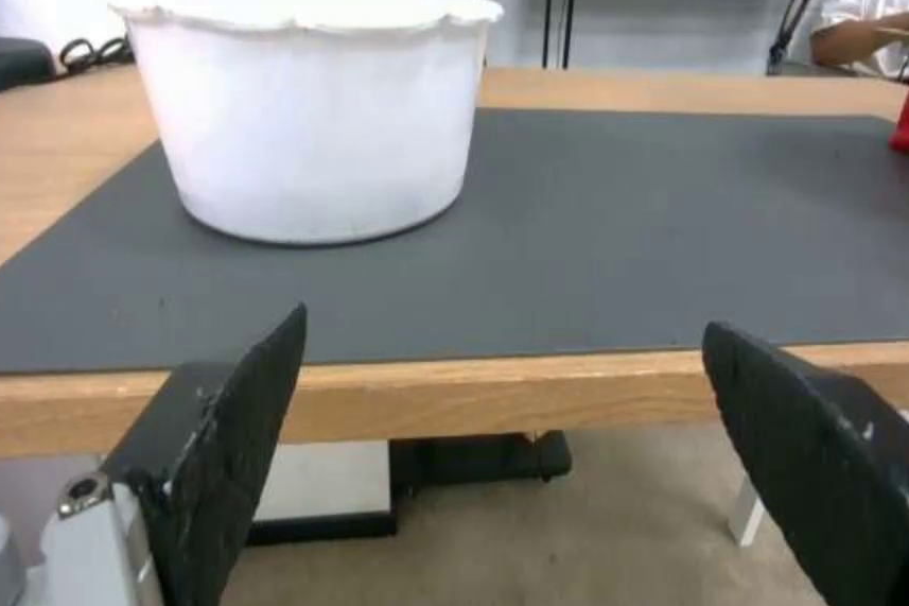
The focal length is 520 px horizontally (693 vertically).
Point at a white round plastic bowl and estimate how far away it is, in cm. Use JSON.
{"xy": [313, 104], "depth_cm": 25.8}
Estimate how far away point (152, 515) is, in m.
0.078
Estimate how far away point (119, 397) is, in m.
0.206
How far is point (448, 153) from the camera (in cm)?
32.1
